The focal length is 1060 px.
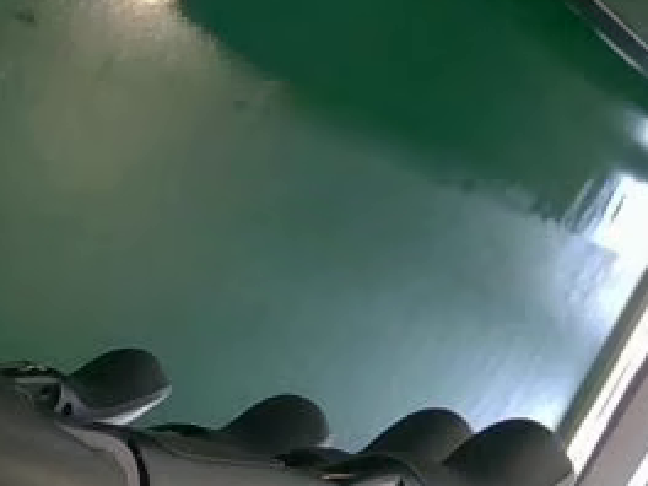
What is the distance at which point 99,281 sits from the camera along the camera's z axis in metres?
0.39

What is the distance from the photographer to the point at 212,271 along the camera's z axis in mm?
428

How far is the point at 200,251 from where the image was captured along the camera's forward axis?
1.367 feet

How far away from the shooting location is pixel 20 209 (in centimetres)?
34.8

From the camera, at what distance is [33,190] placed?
347 mm

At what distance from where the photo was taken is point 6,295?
36.1 centimetres

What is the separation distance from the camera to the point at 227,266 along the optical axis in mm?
432

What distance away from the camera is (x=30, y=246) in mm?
357

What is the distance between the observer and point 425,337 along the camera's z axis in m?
0.57
